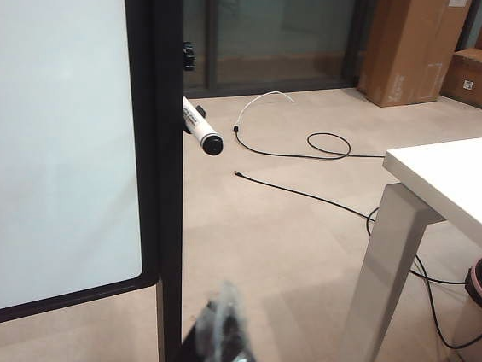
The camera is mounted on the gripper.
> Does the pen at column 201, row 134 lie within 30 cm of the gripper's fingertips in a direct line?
yes
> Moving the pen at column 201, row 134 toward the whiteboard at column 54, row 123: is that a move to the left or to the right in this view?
left
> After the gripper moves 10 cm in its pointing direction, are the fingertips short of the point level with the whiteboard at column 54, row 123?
yes
